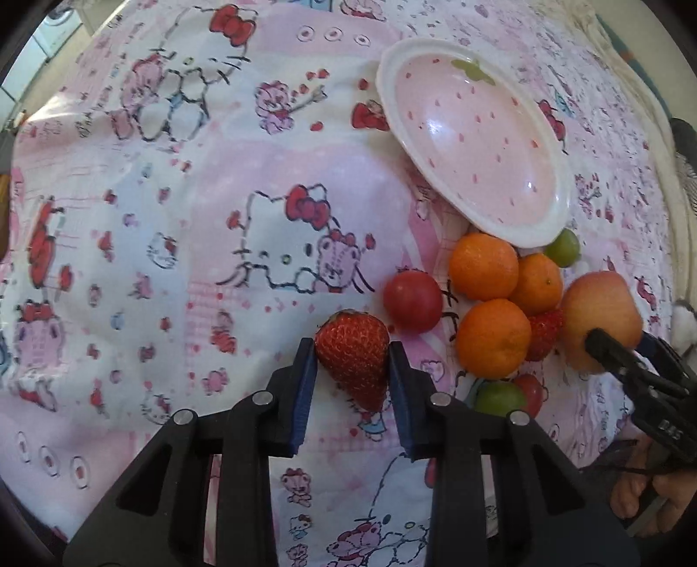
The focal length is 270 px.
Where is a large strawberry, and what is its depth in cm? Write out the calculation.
Position in the image: (355, 360)
Opposite edges: (335, 380), (389, 336)
Span in the image = sqrt((389 - 335)^2 + (380 - 336)^2) = 70 px
Physical span: about 3.0 cm
Depth = focal length * physical span / span in the image = 270 * 3.0 / 70 = 11.6 cm
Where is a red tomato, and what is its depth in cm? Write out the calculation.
Position in the image: (413, 301)
Opposite edges: (404, 269), (422, 333)
Span in the image = sqrt((422 - 404)^2 + (333 - 269)^2) = 66 px
Physical span: about 3.4 cm
Depth = focal length * physical span / span in the image = 270 * 3.4 / 66 = 13.9 cm
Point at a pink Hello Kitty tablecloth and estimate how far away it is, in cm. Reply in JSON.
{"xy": [279, 262], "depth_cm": 12.3}
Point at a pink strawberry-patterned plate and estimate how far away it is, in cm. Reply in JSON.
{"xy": [562, 175], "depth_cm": 18.4}
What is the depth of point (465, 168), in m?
0.178
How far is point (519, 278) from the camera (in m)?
0.157
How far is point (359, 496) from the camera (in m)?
0.108
